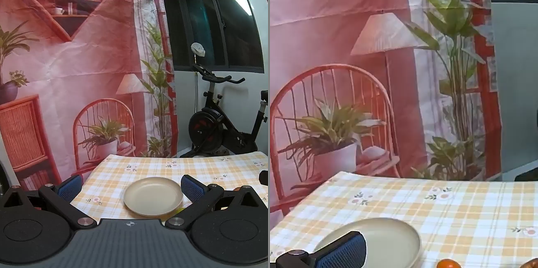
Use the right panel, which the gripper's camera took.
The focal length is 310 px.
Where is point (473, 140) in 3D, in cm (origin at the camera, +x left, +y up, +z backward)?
(-27.7, -2.5, -122.0)

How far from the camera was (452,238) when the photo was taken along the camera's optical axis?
525 mm

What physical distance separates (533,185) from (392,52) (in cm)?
59.9

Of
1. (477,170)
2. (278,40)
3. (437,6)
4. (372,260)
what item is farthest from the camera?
(477,170)

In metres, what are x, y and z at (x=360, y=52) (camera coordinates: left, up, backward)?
(0.138, 0.247, -0.914)

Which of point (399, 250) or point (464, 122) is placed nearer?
point (399, 250)

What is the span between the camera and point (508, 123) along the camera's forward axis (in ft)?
5.54

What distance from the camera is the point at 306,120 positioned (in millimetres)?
867

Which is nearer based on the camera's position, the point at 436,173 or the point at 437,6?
the point at 437,6

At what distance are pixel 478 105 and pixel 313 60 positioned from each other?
67.1cm

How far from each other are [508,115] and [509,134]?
4.37 inches

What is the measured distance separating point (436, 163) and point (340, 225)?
59.0 centimetres

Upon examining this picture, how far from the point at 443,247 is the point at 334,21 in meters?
0.69

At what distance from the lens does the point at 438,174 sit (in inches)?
45.97

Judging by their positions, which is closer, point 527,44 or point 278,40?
point 278,40

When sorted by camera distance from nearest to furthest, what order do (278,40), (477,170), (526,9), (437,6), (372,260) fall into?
(372,260) < (278,40) < (437,6) < (477,170) < (526,9)

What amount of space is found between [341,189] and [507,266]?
1.628 ft

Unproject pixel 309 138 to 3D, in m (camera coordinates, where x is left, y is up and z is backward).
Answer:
(0.280, -0.010, -0.882)

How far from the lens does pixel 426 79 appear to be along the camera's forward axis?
1064 millimetres

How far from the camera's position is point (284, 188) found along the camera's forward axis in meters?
0.86

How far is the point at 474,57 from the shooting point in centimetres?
115.4

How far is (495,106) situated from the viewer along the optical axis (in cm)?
125.1

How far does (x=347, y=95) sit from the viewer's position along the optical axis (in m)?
0.92
